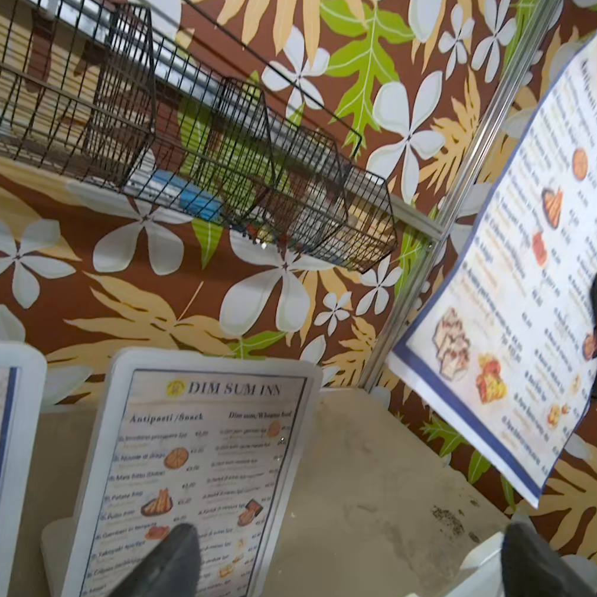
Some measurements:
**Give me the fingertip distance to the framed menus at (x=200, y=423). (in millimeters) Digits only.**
218

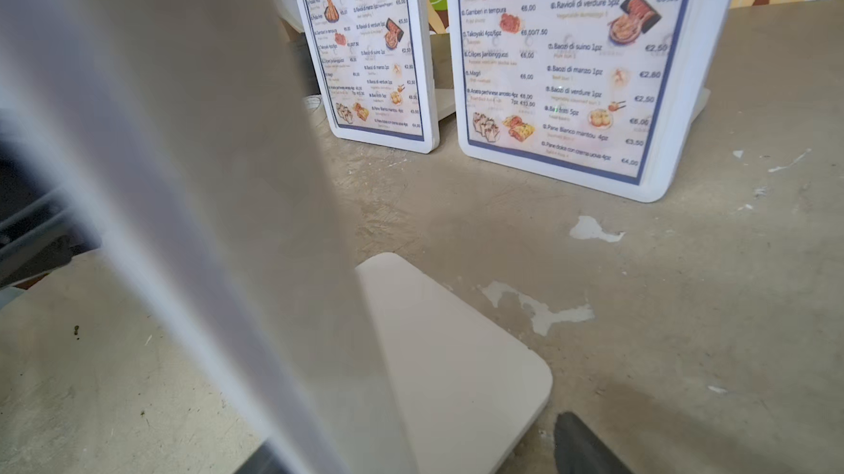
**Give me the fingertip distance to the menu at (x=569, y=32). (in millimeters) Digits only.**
215

